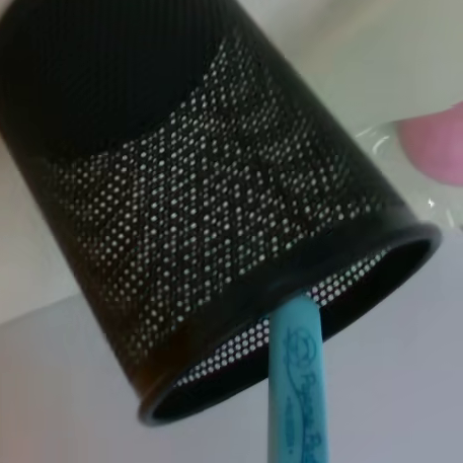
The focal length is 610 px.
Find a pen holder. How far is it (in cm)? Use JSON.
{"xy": [210, 221], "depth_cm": 12.5}
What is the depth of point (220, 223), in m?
0.124
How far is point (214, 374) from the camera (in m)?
0.175
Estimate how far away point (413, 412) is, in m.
0.323
